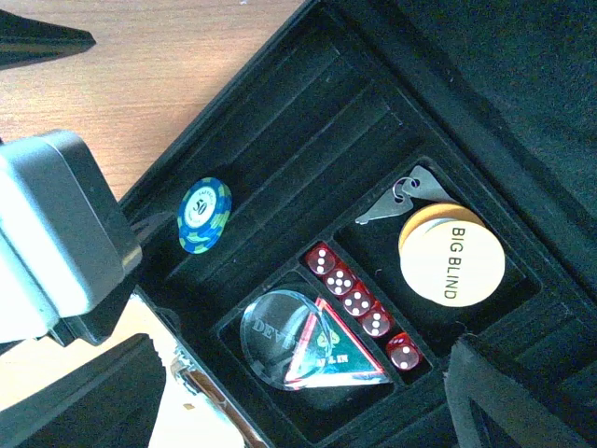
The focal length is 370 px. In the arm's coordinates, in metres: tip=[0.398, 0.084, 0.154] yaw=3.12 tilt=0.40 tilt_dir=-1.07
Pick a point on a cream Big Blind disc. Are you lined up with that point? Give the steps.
Cream Big Blind disc: pixel (453, 255)
Going straight down, the gripper lands at: (346, 260)
Offset right in the image ≈ 0.057 m
Offset up in the image ≈ 0.006 m
Image right, in the arm's axes = (cos(yaw), sin(yaw)) = (cos(3.12), sin(3.12)) = (-1.000, 0.022)
Image up, in the arm's axes = (-sin(yaw), cos(yaw)) = (-0.022, -1.000)
Move = offset right × image right + offset up × image up = 0.057 × (-1.000, 0.022) + 0.006 × (-0.022, -1.000) = (-0.057, -0.005) m
Goal = tip + move = (0.398, 0.084) + (-0.057, -0.005) = (0.341, 0.079) m
Distance to move = √((-0.057)² + (-0.005)²) = 0.057 m
Lined up (within 0.02 m)? 0.057 ≥ 0.02, so no
